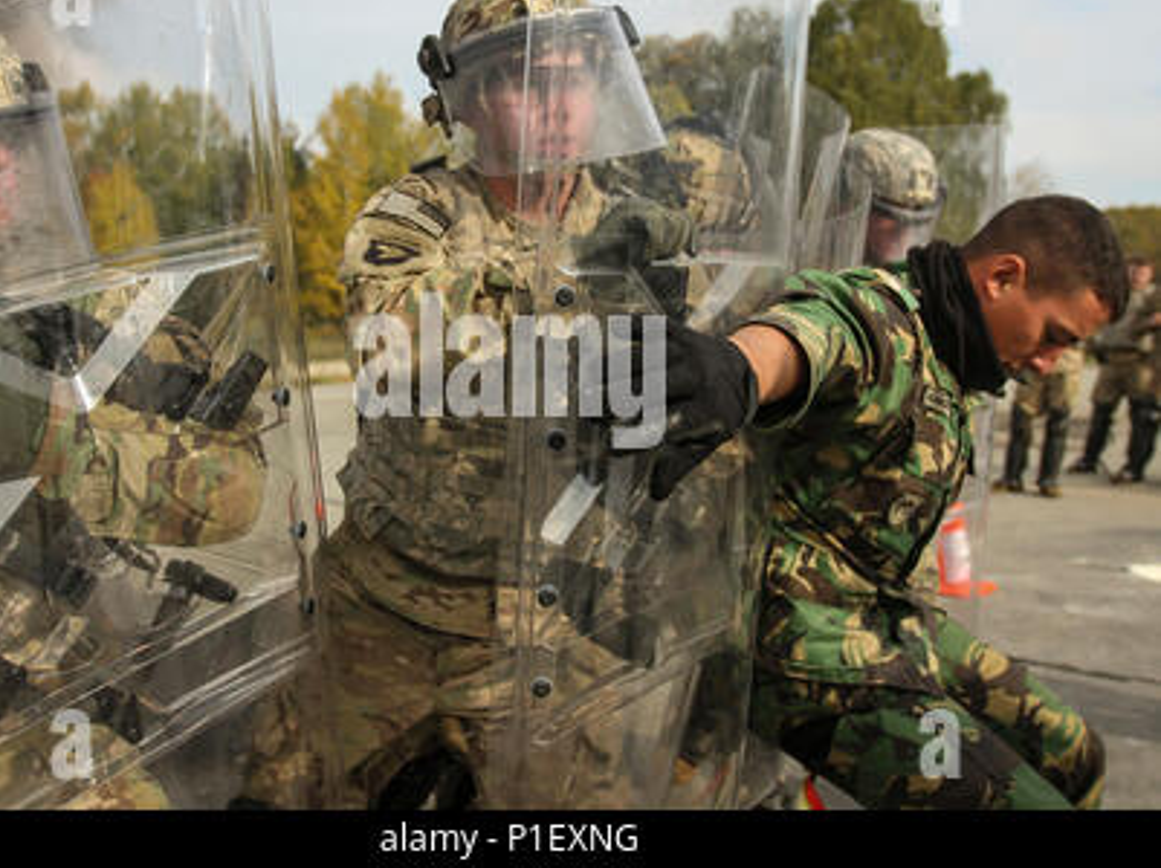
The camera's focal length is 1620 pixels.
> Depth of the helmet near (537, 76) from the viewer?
Looks like 68 inches.
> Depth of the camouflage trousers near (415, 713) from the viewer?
Looks like 86 inches.
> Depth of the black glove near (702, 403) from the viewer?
Looks like 65 inches.
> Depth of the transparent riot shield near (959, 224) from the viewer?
Looks like 125 inches.
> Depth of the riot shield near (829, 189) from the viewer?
Looks like 110 inches.
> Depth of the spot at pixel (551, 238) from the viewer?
Looks like 68 inches.
